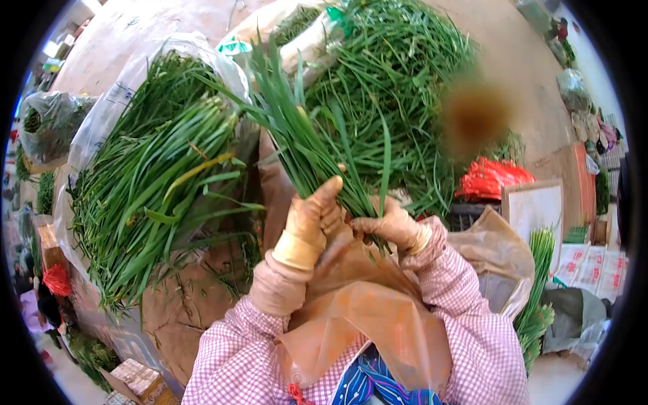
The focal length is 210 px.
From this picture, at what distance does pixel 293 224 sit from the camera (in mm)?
275

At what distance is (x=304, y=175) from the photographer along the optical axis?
0.906ft

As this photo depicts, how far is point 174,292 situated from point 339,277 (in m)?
0.699

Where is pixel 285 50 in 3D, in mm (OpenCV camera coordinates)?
(-101, -481, 506)

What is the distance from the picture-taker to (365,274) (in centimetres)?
38.0

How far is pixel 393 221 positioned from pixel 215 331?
332 millimetres

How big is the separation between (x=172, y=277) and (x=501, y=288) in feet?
3.362

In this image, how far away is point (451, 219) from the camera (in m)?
0.627

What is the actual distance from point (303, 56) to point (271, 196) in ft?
1.600

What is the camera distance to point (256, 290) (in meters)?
0.283

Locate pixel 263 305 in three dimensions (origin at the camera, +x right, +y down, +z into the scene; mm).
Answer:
(-82, 152, 278)

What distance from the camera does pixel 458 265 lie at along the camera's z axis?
0.892 ft

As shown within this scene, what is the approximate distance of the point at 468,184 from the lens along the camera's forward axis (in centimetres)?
52.7

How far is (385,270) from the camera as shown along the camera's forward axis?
38.9cm

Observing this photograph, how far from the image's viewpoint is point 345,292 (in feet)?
0.997

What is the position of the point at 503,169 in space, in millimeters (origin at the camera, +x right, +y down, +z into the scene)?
(632, -119, 486)

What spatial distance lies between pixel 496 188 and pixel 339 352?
57.7cm
